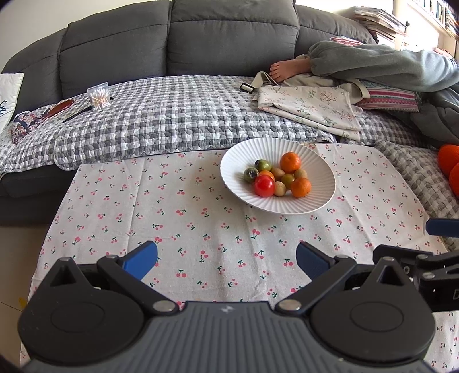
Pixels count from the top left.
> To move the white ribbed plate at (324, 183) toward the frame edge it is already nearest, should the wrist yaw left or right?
left
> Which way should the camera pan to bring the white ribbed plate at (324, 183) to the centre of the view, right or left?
right
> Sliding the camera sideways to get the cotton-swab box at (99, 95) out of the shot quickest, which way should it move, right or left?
right
